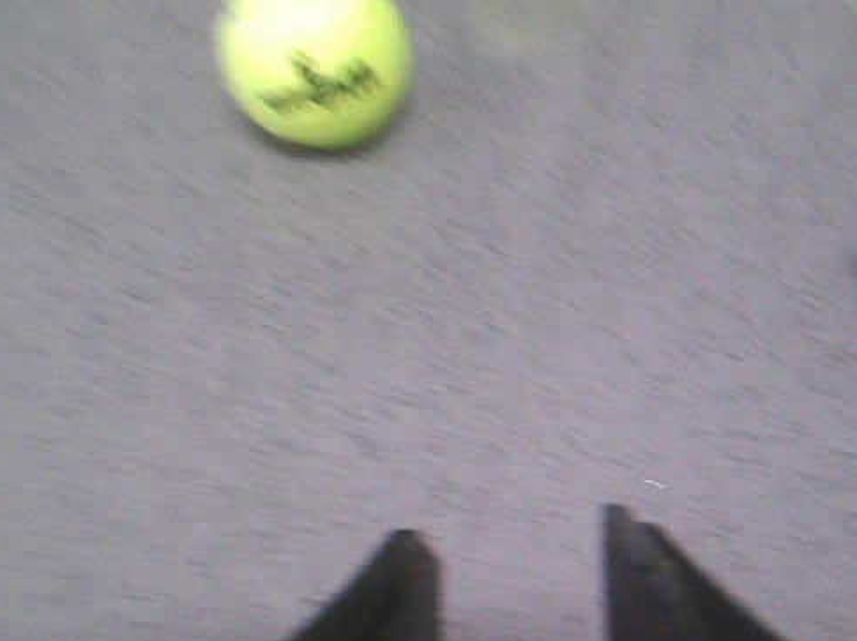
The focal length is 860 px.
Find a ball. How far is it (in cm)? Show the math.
Pixel: (315, 69)
Edge pixels: (221, 75), (410, 75)
Span in the image = 410 - 221 = 189 px
Physical span ≈ 7.0 cm
Distance = focal length · physical span / span in the image = 860 · 7.0 / 189 = 31.9 cm
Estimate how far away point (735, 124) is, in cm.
39.4
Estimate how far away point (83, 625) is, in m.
0.242
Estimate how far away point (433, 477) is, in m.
0.280
